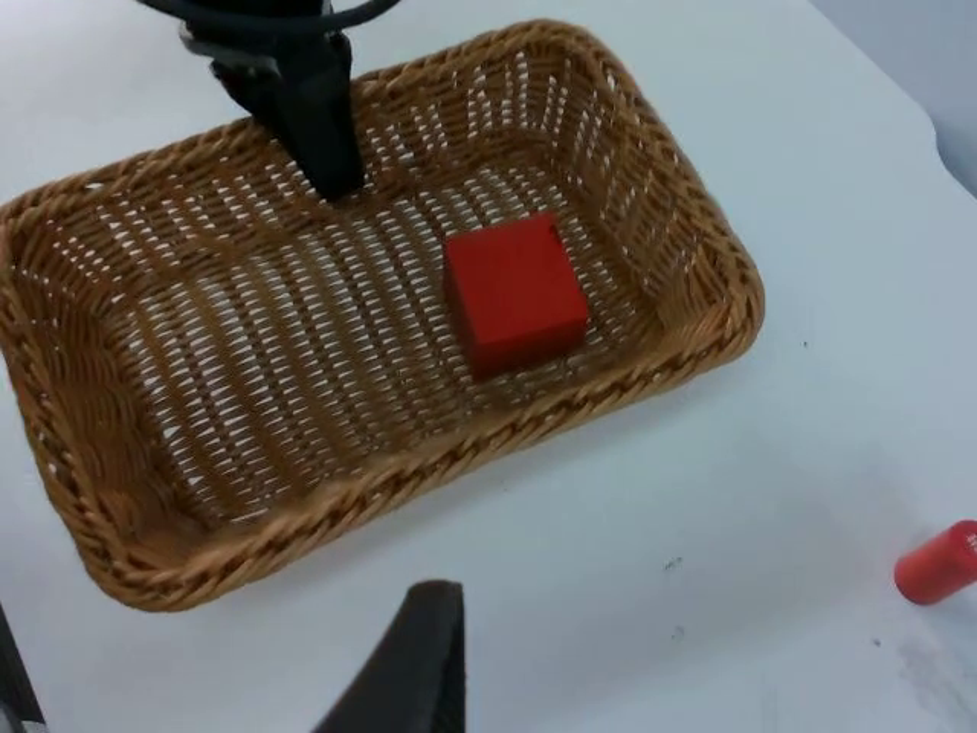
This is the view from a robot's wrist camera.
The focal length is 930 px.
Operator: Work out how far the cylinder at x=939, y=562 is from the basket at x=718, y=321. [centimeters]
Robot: 16.8 centimeters
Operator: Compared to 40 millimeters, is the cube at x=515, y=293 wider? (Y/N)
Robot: Y
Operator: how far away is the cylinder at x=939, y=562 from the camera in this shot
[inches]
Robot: 18.8 inches
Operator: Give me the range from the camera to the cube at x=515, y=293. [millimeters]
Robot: 507 millimeters
